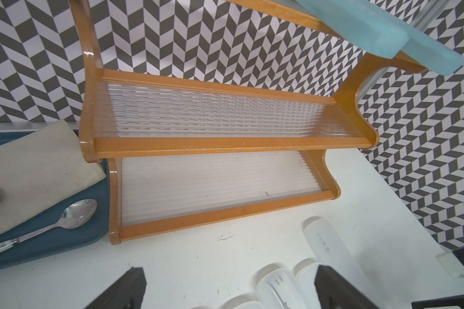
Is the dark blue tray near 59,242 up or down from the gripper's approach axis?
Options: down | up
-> down
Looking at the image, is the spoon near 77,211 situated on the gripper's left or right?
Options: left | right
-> left
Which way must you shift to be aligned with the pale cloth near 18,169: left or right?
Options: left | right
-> left
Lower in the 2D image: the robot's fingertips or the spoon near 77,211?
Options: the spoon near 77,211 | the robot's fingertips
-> the robot's fingertips
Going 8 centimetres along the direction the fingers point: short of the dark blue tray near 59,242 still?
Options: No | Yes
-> Yes
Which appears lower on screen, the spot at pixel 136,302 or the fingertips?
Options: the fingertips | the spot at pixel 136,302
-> the spot at pixel 136,302
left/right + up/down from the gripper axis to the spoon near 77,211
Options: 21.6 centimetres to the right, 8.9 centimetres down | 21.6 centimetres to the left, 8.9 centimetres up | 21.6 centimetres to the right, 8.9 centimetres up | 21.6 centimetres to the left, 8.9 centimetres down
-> 21.6 centimetres to the left, 8.9 centimetres down
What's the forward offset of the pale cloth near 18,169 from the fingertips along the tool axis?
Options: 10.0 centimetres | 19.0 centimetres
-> 19.0 centimetres
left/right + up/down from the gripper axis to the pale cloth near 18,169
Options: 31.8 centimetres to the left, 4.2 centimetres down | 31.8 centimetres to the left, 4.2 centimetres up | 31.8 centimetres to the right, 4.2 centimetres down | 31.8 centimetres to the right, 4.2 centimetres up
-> 31.8 centimetres to the left, 4.2 centimetres down
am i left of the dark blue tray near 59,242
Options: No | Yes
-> No
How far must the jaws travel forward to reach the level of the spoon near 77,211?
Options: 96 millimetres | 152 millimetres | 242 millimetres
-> 152 millimetres
